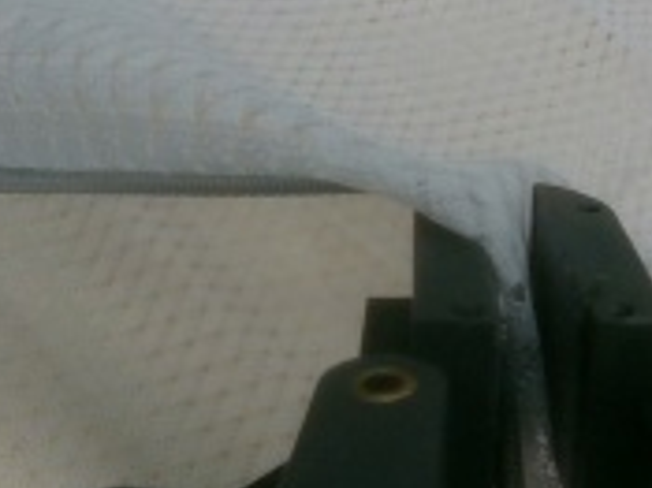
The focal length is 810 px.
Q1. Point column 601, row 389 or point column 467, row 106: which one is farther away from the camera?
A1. Point column 467, row 106

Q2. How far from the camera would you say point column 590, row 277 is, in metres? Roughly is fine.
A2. 0.08 metres

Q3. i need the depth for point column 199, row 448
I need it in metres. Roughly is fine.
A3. 0.18 metres

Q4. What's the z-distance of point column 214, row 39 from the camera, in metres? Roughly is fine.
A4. 0.22 metres

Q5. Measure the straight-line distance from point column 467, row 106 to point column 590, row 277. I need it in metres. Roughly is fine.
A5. 0.15 metres

